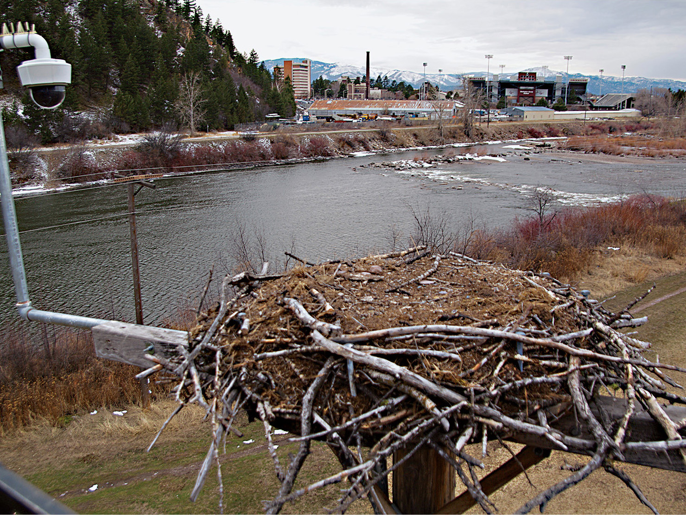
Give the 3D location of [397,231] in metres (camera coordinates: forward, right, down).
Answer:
(23.36, 2.67, -1.26)

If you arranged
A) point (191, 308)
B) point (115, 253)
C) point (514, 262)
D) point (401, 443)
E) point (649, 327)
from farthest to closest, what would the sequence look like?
point (115, 253)
point (514, 262)
point (649, 327)
point (191, 308)
point (401, 443)

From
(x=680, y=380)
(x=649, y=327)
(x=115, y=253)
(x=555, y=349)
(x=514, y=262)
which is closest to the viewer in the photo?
(x=555, y=349)

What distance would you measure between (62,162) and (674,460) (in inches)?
1839

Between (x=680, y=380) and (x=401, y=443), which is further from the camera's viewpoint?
(x=680, y=380)

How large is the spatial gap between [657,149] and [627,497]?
6728cm

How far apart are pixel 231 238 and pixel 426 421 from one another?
68.7 ft

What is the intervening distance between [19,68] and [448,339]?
19.6 feet

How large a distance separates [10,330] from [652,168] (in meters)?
53.0

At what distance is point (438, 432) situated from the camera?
265 cm

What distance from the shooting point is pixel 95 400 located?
9.46 metres

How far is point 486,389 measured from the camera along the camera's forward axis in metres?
2.61

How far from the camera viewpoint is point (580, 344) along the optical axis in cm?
315

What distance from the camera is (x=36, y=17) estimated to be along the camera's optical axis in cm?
7001

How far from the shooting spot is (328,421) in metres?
2.71

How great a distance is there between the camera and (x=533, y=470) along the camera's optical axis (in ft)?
21.1

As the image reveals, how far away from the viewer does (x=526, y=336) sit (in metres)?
2.90

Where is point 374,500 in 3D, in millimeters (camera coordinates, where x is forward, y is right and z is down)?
(2770, 180, 1405)

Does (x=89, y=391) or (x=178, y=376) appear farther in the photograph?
(x=89, y=391)

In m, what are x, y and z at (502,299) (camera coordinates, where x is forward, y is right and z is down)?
(3.49, 1.16, 0.31)

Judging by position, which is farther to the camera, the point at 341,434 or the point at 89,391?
the point at 89,391

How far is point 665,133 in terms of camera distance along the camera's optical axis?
257ft

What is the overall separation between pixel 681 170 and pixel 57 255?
50.3m
